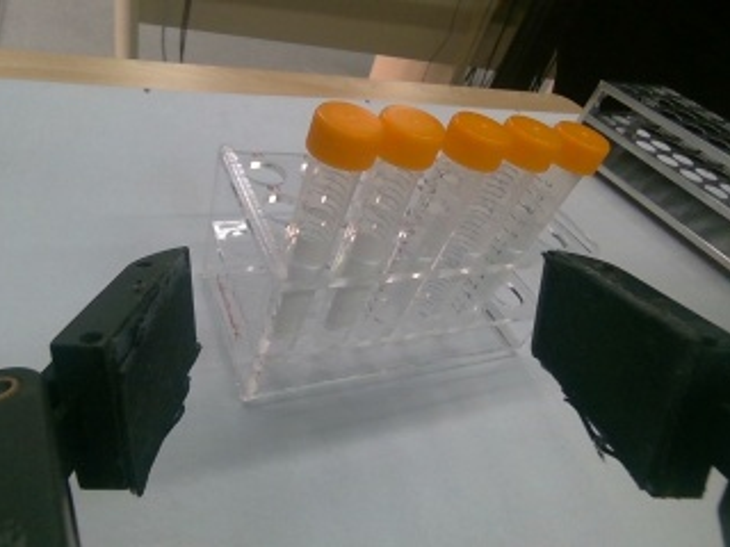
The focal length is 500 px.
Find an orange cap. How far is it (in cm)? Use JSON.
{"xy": [343, 142], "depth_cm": 13.5}
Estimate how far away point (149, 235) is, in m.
0.261
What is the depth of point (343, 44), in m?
1.620
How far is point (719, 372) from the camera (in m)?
0.067
